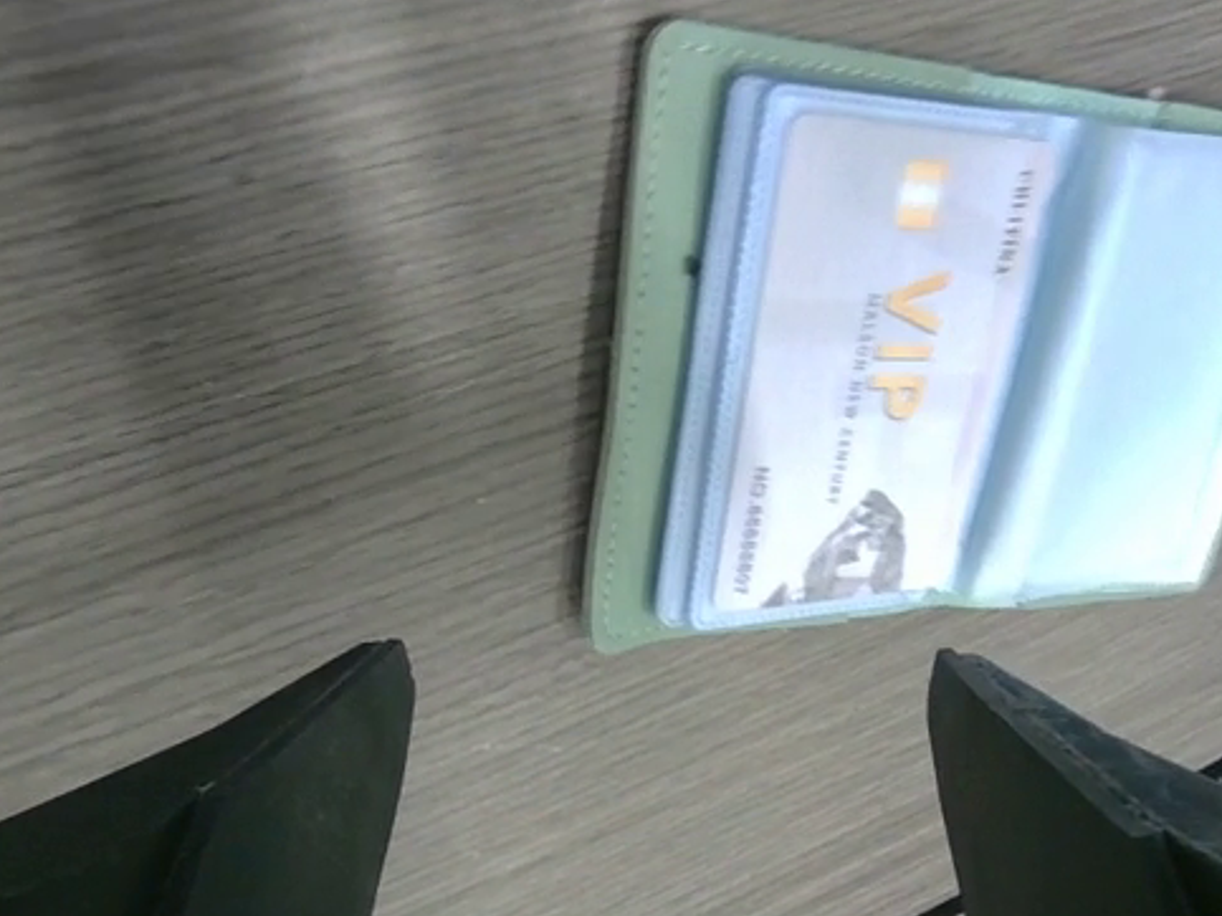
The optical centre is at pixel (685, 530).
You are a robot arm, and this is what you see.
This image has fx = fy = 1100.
- Using the camera axes x right, y down, z forward, what are the x, y, z coordinates of the thin card in centimetres?
= (3.6, -5.0, 18.1)
